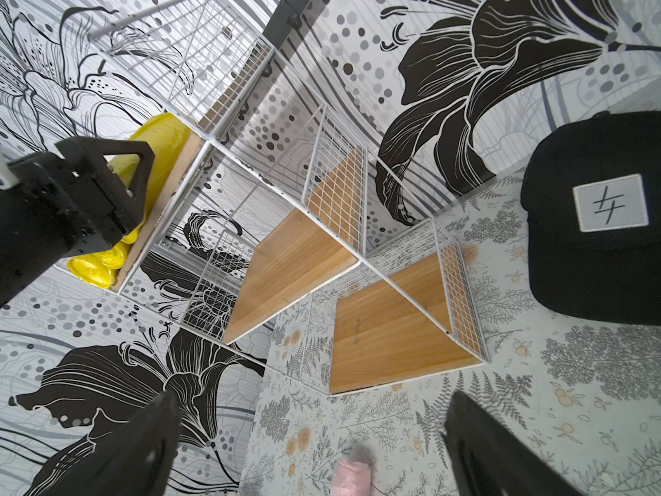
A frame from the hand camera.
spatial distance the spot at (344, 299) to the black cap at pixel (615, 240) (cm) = 43.8
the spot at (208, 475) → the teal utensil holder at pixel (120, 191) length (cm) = not in the image
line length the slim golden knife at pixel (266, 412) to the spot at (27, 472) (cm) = no slim golden knife in view
